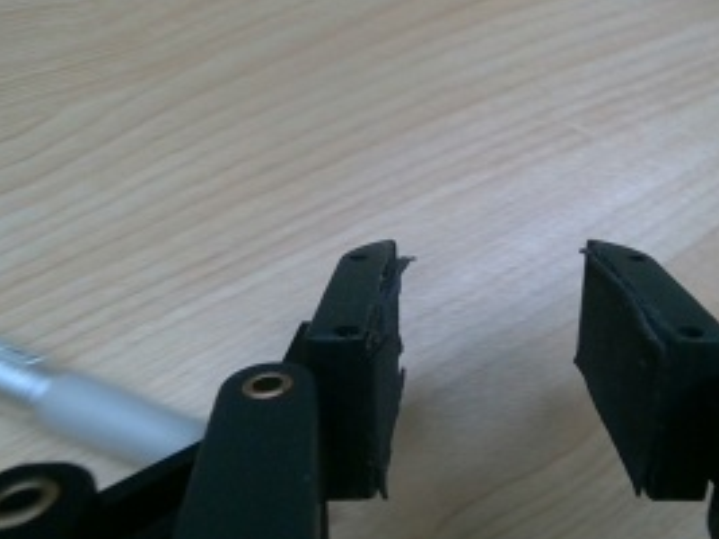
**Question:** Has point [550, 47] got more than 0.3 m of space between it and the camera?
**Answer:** no

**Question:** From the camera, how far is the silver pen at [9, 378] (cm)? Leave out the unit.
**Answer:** 12.0

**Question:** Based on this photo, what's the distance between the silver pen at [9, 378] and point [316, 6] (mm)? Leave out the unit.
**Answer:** 131

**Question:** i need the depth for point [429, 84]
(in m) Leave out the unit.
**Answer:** 0.159

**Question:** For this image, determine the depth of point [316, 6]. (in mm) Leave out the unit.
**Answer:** 182

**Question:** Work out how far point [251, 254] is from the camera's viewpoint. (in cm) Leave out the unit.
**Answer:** 13.8

